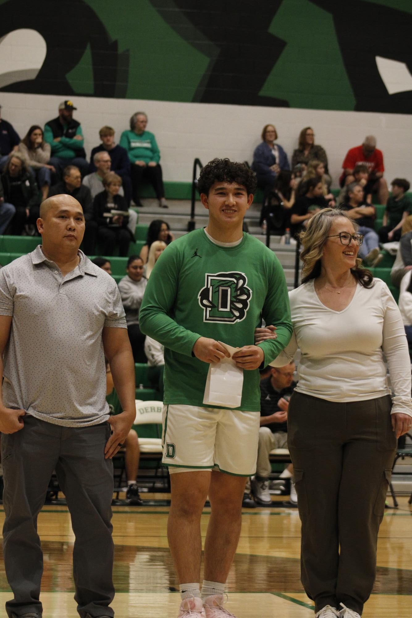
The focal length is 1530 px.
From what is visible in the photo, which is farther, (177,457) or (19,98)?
(19,98)

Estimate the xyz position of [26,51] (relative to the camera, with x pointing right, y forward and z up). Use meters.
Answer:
(-2.50, 21.36, 3.59)

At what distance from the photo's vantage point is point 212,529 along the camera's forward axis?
575 centimetres

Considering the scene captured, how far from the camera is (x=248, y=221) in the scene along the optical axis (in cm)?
2086

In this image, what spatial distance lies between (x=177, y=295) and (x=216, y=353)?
19.0 inches

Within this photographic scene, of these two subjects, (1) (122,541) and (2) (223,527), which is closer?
(2) (223,527)

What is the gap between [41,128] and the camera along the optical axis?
66.9ft

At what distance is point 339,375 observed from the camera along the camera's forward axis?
18.9ft

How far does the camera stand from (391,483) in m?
12.9

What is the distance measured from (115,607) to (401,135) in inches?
702

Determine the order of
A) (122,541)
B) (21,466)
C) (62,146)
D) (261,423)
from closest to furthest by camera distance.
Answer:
1. (21,466)
2. (122,541)
3. (261,423)
4. (62,146)

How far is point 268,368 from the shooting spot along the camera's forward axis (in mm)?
12750

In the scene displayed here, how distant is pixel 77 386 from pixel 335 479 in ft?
3.45

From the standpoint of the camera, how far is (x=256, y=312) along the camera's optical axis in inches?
227

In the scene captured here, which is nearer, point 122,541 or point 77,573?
point 77,573

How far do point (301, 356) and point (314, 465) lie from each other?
1.80ft

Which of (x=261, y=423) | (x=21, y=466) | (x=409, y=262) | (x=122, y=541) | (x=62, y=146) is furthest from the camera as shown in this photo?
(x=62, y=146)

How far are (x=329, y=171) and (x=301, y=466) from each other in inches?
686

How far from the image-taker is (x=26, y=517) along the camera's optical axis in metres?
5.27

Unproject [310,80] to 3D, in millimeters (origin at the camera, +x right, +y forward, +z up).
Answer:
(1544, 22641, 3375)

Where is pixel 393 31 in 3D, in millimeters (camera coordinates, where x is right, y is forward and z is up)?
(2806, 22891, 4141)

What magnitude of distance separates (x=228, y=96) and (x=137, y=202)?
2.48 metres

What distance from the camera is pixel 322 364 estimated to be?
19.2ft
